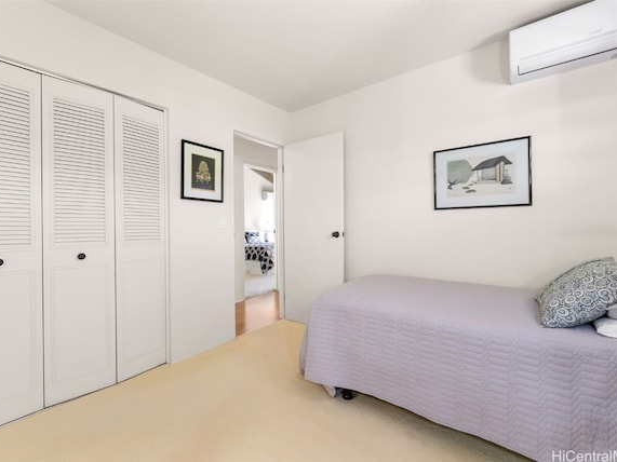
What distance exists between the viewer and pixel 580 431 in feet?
3.70

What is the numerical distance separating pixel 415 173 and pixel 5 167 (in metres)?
2.83

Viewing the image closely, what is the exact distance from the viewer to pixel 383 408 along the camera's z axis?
1.72 m

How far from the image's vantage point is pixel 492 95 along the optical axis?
87.7 inches

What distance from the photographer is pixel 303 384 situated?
194 centimetres

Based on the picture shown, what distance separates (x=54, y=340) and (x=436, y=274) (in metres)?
2.77

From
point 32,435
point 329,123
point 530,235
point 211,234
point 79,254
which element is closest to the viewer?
point 32,435

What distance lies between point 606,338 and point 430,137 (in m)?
1.81

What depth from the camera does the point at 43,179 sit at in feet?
5.31

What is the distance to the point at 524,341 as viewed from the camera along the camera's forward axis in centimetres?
124

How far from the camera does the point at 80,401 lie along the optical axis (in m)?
1.71

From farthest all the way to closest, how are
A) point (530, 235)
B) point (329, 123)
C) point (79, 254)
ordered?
point (329, 123), point (530, 235), point (79, 254)

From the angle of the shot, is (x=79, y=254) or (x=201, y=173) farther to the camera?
(x=201, y=173)

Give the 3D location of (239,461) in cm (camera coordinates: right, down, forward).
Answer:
(-32, 105, 129)

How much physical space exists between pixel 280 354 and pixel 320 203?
60.6 inches

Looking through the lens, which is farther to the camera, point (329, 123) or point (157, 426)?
point (329, 123)

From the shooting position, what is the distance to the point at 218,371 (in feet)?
6.93

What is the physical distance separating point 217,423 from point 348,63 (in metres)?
2.75

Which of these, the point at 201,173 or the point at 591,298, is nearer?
the point at 591,298

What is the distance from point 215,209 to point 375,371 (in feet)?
6.07

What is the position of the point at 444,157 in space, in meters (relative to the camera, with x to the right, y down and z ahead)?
(1.12, -0.61, 2.43)

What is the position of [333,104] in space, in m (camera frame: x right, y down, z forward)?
(0.26, -1.37, 3.09)

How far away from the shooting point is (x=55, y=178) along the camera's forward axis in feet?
5.45
